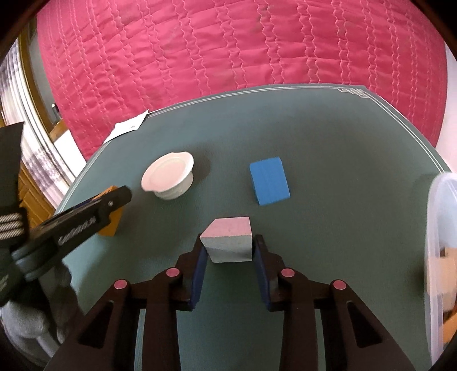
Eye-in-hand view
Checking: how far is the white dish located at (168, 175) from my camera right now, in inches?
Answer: 7 in.
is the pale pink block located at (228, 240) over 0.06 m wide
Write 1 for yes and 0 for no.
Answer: 0
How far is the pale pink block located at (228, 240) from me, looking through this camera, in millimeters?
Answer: 107 mm.
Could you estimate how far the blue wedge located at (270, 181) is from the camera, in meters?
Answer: 0.15 m.
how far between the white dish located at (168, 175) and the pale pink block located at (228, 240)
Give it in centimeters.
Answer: 11 cm.
